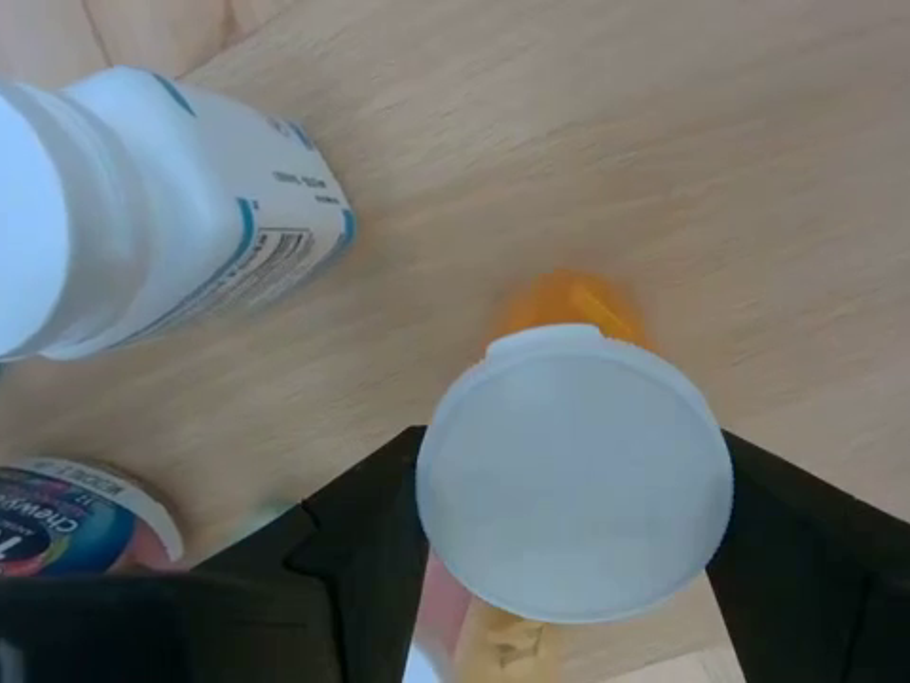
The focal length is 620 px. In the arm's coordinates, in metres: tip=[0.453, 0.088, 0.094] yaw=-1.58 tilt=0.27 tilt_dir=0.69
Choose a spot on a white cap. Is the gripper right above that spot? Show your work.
White cap: at (573, 498)
Spot straight below the gripper: (555, 454)
Error right in the image ≈ 0.005 m
Error up in the image ≈ 0.003 m
Image right, in the arm's axes = (cos(yaw), sin(yaw)) = (cos(-1.58), sin(-1.58)) = (-0.009, -1.000)
Image up, in the arm's axes = (-sin(yaw), cos(yaw)) = (1.000, -0.009)
Move = error right × image right + error up × image up = 0.005 × (-0.009, -1.000) + 0.003 × (1.000, -0.009) = (0.003, -0.005) m
New position = tip + move = (0.453, 0.088) + (0.003, -0.005) = (0.456, 0.083) m
Distance to move = √(0.003² + (-0.005)²) = 0.006 m
Lined up (within 0.02 m)? 0.006 < 0.02, so yes
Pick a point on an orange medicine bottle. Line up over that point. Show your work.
Orange medicine bottle: at (564, 302)
Spot straight below the gripper: (555, 454)
Error right in the image ≈ -0.002 m
Error up in the image ≈ 0.025 m
Image right, in the arm's axes = (cos(yaw), sin(yaw)) = (cos(-1.58), sin(-1.58)) = (-0.009, -1.000)
Image up, in the arm's axes = (-sin(yaw), cos(yaw)) = (1.000, -0.009)
Move = error right × image right + error up × image up = -0.002 × (-0.009, -1.000) + 0.025 × (1.000, -0.009) = (0.025, 0.002) m
New position = tip + move = (0.453, 0.088) + (0.025, 0.002) = (0.478, 0.090) m
Distance to move = √(0.025² + 0.002²) = 0.025 m
Lined up before the move (within 0.02 m)? 0.025 ≥ 0.02, so no
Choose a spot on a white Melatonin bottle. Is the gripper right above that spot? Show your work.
White Melatonin bottle: at (95, 209)
Spot straight below the gripper: (555, 454)
Error right in the image ≈ -0.056 m
Error up in the image ≈ 0.041 m
Image right, in the arm's axes = (cos(yaw), sin(yaw)) = (cos(-1.58), sin(-1.58)) = (-0.009, -1.000)
Image up, in the arm's axes = (-sin(yaw), cos(yaw)) = (1.000, -0.009)
Move = error right × image right + error up × image up = -0.056 × (-0.009, -1.000) + 0.041 × (1.000, -0.009) = (0.042, 0.056) m
New position = tip + move = (0.453, 0.088) + (0.042, 0.056) = (0.495, 0.144) m
Distance to move = √(0.042² + 0.056²) = 0.070 m
Lined up (within 0.02 m)? 0.070 ≥ 0.02, so no
